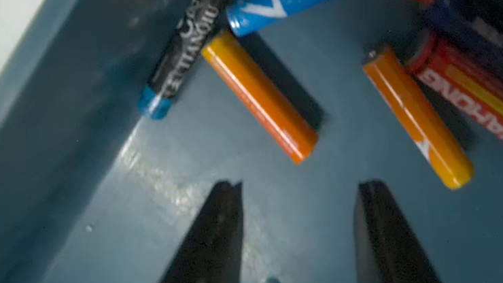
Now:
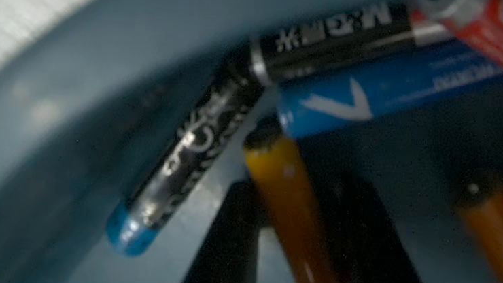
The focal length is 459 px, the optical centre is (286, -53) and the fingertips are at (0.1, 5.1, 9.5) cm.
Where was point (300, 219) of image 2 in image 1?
[257, 83]
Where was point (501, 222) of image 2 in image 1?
[390, 69]
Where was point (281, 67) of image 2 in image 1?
out of view
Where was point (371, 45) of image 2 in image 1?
out of view
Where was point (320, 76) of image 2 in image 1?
out of view
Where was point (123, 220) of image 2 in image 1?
[148, 95]
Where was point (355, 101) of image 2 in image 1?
[273, 4]
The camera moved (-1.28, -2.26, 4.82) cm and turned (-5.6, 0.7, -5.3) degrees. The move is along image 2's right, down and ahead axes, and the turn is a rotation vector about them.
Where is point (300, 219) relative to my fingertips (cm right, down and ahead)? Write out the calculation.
In image 1: (257, 83)
Lens distortion: small
Corrected for the turn = (257, 83) rotated by (5.6, -0.7, 5.3) degrees = (242, 32)
Shift in y = 32 - 219 = -187 px
Pixels from centre = 32 - (-53) = 85 px
Depth = (focal length * move down - pixels from centre * move ahead) / shift = (459 * (-2.26) - 85 * 4.82) / (-187) = (-1037.34 - 409.7) / (-187) = -1447.04 / (-187) = 7.7 cm
Right of the camera ~ 0.2 cm
Down from the camera ~ 4.3 cm
From the fingertips = (right, down, depth) - fingertips = (0.2, 4.3, 7.7) - (0.1, 5.1, 9.5) = (0.1, -0.8, -1.8) cm
Between the fingers? maybe
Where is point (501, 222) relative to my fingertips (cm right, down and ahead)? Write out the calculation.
In image 1: (390, 69)
Lens distortion: small
Corrected for the turn = (390, 69) rotated by (5.6, -0.7, 5.3) degrees = (373, 30)
Shift in y = 30 - 222 = -192 px
Pixels from centre = 30 - (-53) = 83 px
Depth = (focal length * move down - pixels from centre * move ahead) / shift = (459 * (-2.26) - 83 * 4.82) / (-192) = (-1037.34 - 400.06) / (-192) = -1437.4 / (-192) = 7.5 cm
Right of the camera ~ 3.5 cm
Down from the camera ~ 4.2 cm
From the fingertips = (right, down, depth) - fingertips = (3.5, 4.2, 7.5) - (0.1, 5.1, 9.5) = (3.4, -0.9, -2.0) cm
Between the fingers? maybe
